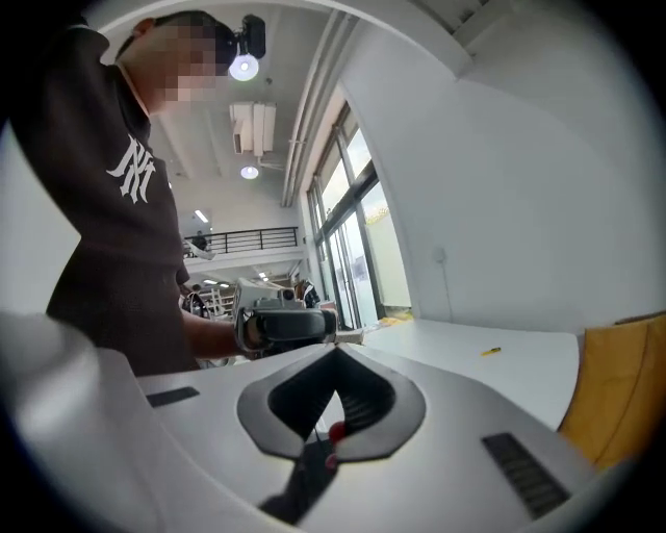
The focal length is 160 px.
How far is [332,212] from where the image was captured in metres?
3.22

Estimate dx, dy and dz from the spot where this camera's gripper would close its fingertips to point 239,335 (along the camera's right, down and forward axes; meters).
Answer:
(-0.125, 0.043, 0.077)

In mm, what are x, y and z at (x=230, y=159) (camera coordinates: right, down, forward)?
(-3467, -3414, 3983)

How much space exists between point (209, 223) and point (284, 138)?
169.94 inches

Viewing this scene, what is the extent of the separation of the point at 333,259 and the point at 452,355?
328.3 centimetres

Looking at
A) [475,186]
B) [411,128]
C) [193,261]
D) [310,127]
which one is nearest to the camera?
[475,186]

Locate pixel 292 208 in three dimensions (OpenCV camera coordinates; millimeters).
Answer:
(-1790, -2270, 6059)

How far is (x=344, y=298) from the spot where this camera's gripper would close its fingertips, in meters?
3.39

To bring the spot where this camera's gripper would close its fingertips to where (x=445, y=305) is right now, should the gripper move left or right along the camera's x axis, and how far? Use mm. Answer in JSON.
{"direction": "right", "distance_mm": 816}

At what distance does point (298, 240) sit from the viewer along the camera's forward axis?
228.08 inches

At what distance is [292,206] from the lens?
6069mm

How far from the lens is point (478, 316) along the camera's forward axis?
0.79 m

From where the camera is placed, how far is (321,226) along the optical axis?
14.124 ft

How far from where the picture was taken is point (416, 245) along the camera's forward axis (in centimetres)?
122.8

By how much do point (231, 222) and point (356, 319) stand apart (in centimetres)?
539.1

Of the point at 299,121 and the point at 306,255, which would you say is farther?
the point at 306,255

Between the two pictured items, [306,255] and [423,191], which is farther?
[306,255]

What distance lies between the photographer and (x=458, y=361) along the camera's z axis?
1.616 feet

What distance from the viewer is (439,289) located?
3.492 feet

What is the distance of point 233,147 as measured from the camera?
3560 mm

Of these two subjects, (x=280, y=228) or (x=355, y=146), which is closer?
(x=355, y=146)

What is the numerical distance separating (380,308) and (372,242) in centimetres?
99.7

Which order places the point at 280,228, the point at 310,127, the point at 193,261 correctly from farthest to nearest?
the point at 280,228 → the point at 193,261 → the point at 310,127

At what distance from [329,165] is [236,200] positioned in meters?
3.94

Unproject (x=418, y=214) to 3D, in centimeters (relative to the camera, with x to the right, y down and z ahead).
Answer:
(66.6, -40.5, 116.9)

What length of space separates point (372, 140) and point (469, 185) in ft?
4.12

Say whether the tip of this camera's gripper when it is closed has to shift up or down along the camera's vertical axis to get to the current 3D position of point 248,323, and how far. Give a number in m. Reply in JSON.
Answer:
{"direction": "down", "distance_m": 0.027}
